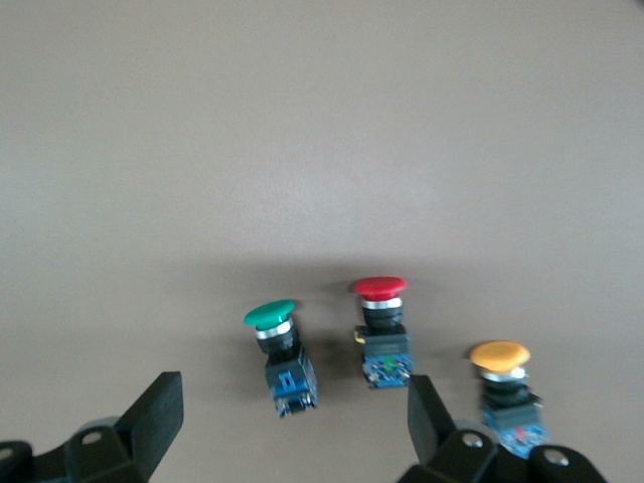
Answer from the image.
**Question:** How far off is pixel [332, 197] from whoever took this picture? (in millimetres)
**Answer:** about 307 millimetres

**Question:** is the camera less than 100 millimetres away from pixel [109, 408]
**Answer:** no

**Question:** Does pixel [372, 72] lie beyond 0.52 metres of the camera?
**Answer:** no

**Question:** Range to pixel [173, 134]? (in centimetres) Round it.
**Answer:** about 31 centimetres

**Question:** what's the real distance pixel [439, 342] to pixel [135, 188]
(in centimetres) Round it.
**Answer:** about 27 centimetres

